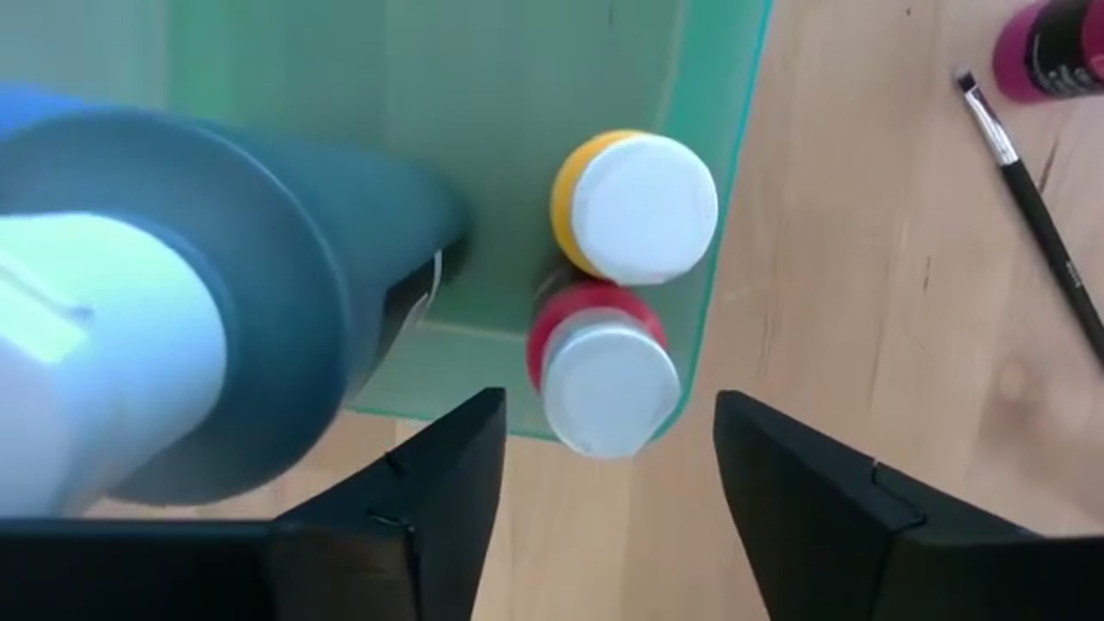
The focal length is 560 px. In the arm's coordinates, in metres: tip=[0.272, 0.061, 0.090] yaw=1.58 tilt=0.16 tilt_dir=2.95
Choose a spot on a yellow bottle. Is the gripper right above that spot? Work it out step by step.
Yellow bottle: at (637, 206)
Spot straight below the gripper: (608, 413)
Gap right in the image ≈ 0.004 m
Gap up in the image ≈ 0.040 m
Image right, in the arm's axes = (cos(yaw), sin(yaw)) = (cos(1.58), sin(1.58)) = (-0.009, 1.000)
Image up, in the arm's axes = (-sin(yaw), cos(yaw)) = (-1.000, -0.009)
Move = gap right · image right + gap up · image up = 0.004 · (-0.009, 1.000) + 0.040 · (-1.000, -0.009) = (-0.040, 0.004) m
New position = tip + move = (0.272, 0.061) + (-0.040, 0.004) = (0.232, 0.065) m
Length of the move = √((-0.040)² + 0.004²) = 0.040 m
Lined up (within 0.02 m)? 0.040 ≥ 0.02, so no
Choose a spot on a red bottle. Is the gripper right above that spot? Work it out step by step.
Red bottle: at (597, 361)
Spot straight below the gripper: (608, 413)
Gap right in the image ≈ -0.003 m
Gap up in the image ≈ 0.012 m
Image right, in the arm's axes = (cos(yaw), sin(yaw)) = (cos(1.58), sin(1.58)) = (-0.009, 1.000)
Image up, in the arm's axes = (-sin(yaw), cos(yaw)) = (-1.000, -0.009)
Move = gap right · image right + gap up · image up = -0.003 · (-0.009, 1.000) + 0.012 · (-1.000, -0.009) = (-0.012, -0.003) m
New position = tip + move = (0.272, 0.061) + (-0.012, -0.003) = (0.260, 0.058) m
Length of the move = √((-0.012)² + (-0.003)²) = 0.012 m
Lined up (within 0.02 m)? 0.012 < 0.02, so yes
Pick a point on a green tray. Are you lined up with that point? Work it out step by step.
Green tray: at (725, 104)
Spot straight below the gripper: (608, 413)
Gap right in the image ≈ 0.051 m
Gap up in the image ≈ 0.075 m
Image right, in the arm's axes = (cos(yaw), sin(yaw)) = (cos(1.58), sin(1.58)) = (-0.009, 1.000)
Image up, in the arm's axes = (-sin(yaw), cos(yaw)) = (-1.000, -0.009)
Move = gap right · image right + gap up · image up = 0.051 · (-0.009, 1.000) + 0.075 · (-1.000, -0.009) = (-0.075, 0.050) m
New position = tip + move = (0.272, 0.061) + (-0.075, 0.050) = (0.197, 0.111) m
Length of the move = √((-0.075)² + 0.050²) = 0.090 m
Lined up (within 0.02 m)? 0.090 ≥ 0.02, so no
